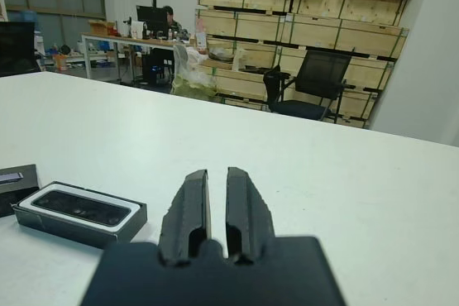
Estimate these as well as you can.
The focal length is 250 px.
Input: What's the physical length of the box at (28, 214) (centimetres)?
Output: 10.8
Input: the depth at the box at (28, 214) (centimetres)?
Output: 21.1
